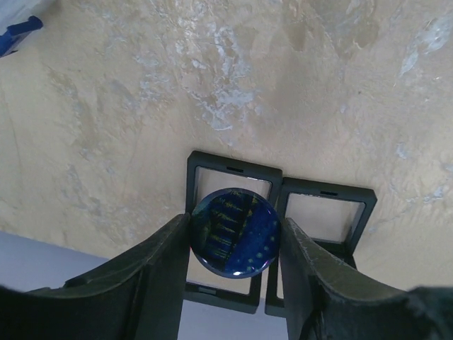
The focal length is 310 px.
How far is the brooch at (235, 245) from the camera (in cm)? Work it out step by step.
Real size ≈ 3.9 cm
Opposite edges: (235, 188), (235, 278)
Size in the image = 278 − 188 = 90 px
Distance = focal length × real size ÷ size in the image = 310 × 3.9 ÷ 90 = 13.4 cm
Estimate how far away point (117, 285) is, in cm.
6.7
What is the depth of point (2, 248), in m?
0.336
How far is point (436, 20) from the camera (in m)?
0.155
